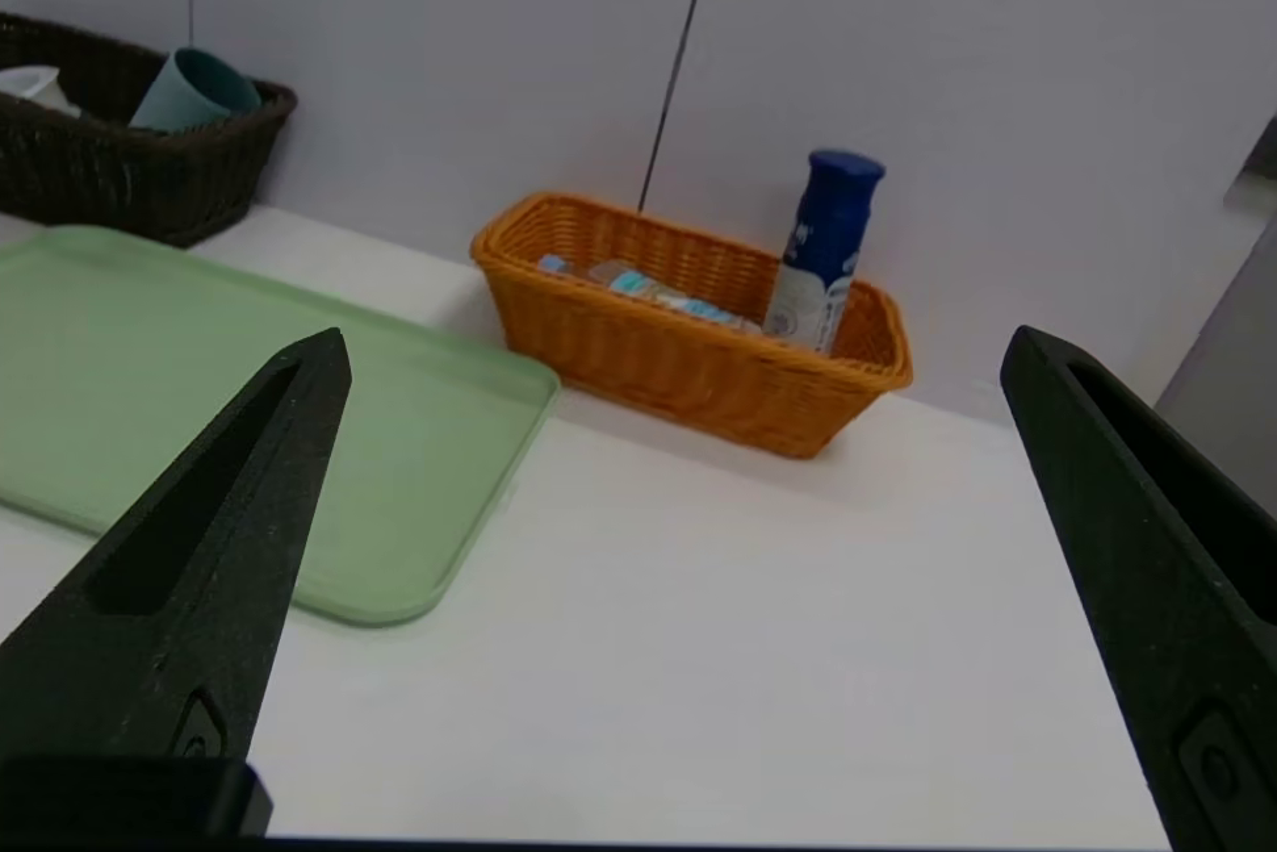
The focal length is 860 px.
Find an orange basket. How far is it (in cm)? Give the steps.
Position in the image: (770, 395)
Edges: (475, 261), (890, 390)
Apparent size = sqrt((890 - 475)**2 + (390 - 261)**2) = 435 px
Actual size ~ 26.1 cm
Depth = focal length * actual size / apparent size = 860 * 26.1 / 435 = 51.6 cm
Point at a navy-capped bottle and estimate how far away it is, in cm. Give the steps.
Position in the image: (823, 250)
Edges: (790, 239), (857, 258)
Apparent size = sqrt((857 - 790)**2 + (258 - 239)**2) = 70 px
Actual size ~ 4.5 cm
Depth = focal length * actual size / apparent size = 860 * 4.5 / 70 = 55.3 cm
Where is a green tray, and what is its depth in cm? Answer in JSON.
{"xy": [22, 371], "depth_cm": 46.0}
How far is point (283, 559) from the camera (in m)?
0.09
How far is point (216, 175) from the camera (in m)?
0.62
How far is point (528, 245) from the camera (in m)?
0.64
